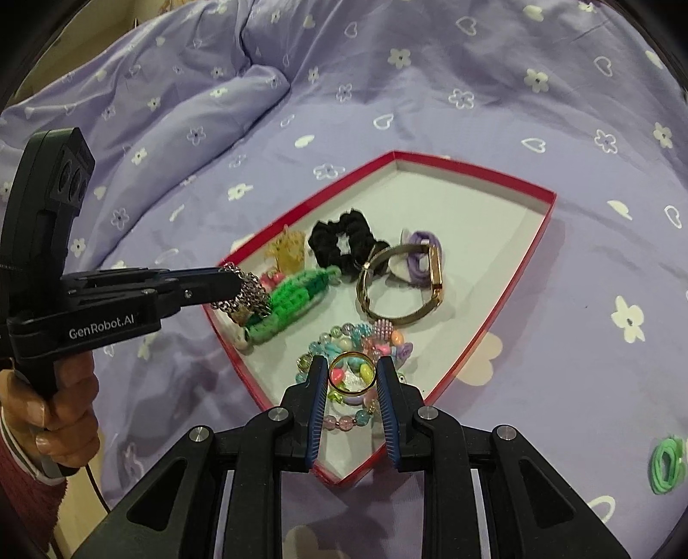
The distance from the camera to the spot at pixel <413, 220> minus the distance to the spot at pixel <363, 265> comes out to 5 cm.
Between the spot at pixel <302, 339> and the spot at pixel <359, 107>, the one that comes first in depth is the spot at pixel <302, 339>.
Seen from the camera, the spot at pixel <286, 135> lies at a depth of 45 cm.
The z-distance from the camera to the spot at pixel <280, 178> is 35 cm.
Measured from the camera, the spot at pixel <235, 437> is 7 cm away.
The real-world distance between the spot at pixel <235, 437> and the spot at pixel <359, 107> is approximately 52 cm.
